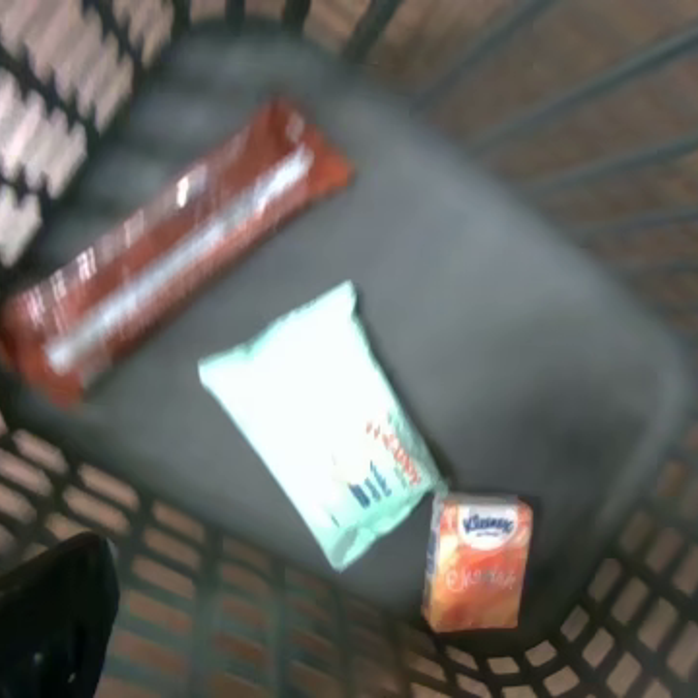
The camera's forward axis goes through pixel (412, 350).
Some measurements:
> Report x, y, z in cm for the orange packet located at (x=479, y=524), relative to the camera, with axes x right, y down, z forward.
[3.6, 9.6, 34.9]
> Along the camera axes (x right, y down, z forward), how far is the pale green wipes pack from the camera in each direction? Give signed values in cm.
[-5.8, 1.8, 31.7]
